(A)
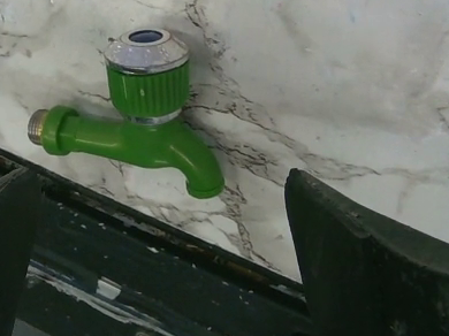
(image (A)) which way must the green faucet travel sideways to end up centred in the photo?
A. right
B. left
A

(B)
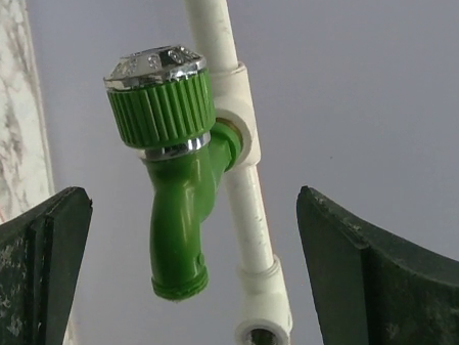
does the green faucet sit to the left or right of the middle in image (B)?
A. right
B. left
B

